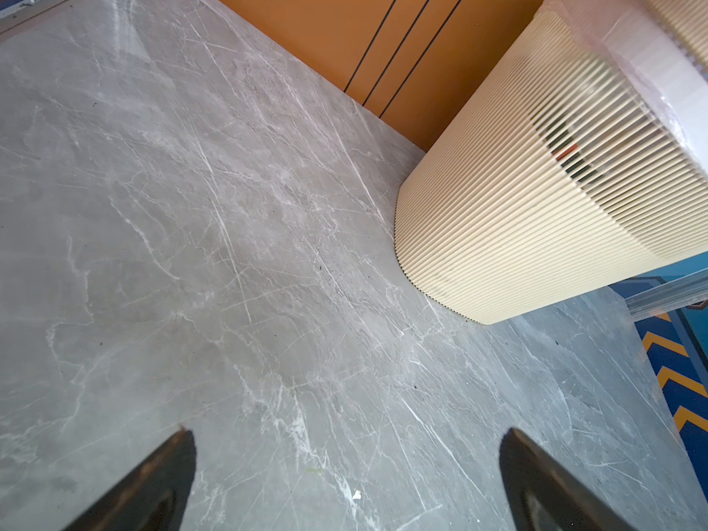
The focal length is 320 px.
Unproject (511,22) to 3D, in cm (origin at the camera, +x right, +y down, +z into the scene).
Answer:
(21.6, -31.2, 44.0)

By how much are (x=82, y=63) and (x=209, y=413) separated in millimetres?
324

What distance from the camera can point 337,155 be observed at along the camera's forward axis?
44.0 centimetres

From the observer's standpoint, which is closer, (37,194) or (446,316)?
(37,194)

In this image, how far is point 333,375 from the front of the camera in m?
0.290

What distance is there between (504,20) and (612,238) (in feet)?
1.110

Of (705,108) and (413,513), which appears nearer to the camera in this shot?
(705,108)

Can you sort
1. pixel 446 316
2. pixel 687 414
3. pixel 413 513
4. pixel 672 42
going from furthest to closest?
pixel 687 414
pixel 446 316
pixel 413 513
pixel 672 42

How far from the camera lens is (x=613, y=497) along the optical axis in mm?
425

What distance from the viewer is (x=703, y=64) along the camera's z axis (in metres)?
0.183

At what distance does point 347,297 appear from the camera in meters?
0.338

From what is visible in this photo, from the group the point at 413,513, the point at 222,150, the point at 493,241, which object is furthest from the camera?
the point at 222,150

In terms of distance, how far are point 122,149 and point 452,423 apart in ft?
1.326

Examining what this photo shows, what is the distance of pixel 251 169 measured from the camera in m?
0.347

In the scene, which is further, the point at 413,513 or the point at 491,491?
the point at 491,491

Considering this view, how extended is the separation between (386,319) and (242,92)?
0.313 meters

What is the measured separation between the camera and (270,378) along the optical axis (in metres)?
0.259

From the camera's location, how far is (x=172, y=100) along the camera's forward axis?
0.333 m

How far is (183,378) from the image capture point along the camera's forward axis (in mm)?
227

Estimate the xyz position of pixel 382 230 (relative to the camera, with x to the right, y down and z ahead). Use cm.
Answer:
(3.7, -4.3, 41.8)

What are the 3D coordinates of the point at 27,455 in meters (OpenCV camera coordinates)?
(-0.181, 0.098, 0.172)

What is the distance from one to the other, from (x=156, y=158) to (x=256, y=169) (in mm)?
95

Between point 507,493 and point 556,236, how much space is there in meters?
0.248
